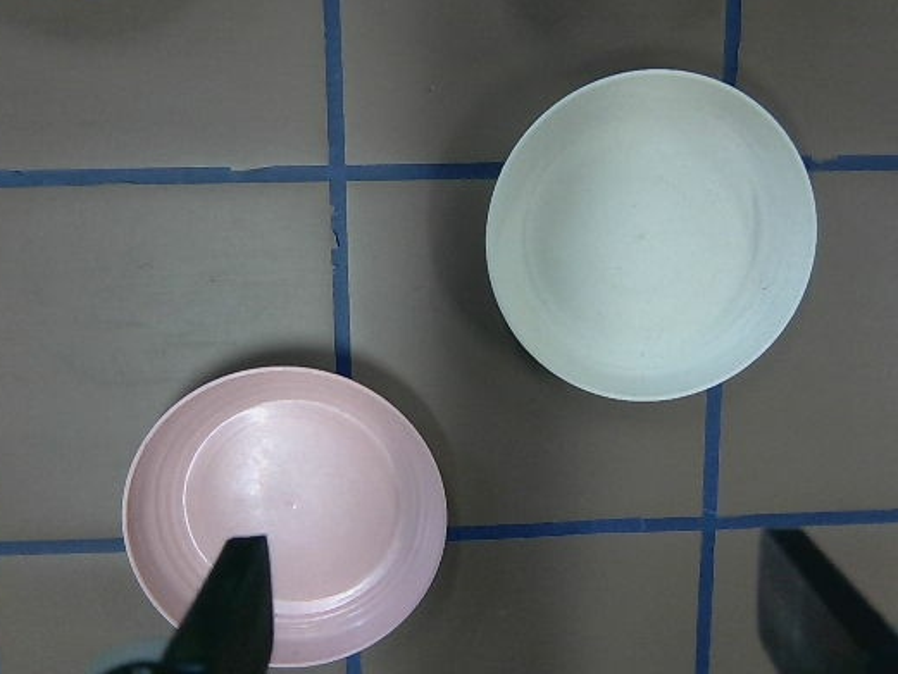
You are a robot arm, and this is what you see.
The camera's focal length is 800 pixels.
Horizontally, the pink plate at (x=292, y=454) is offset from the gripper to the left.
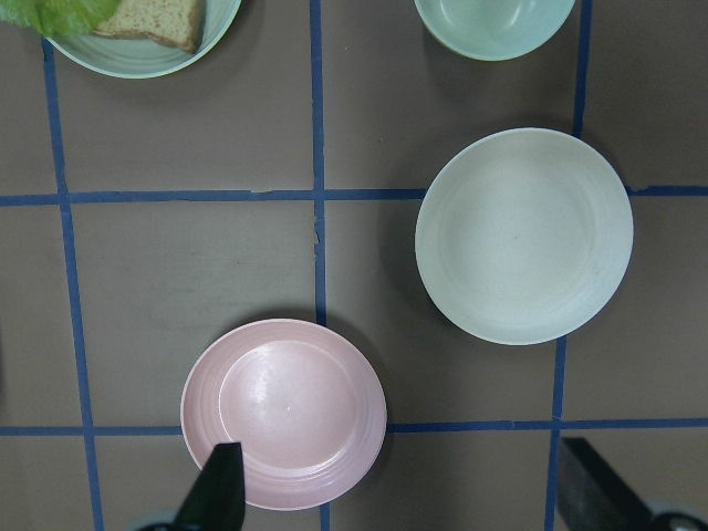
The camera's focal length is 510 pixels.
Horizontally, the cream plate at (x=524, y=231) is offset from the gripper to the right.
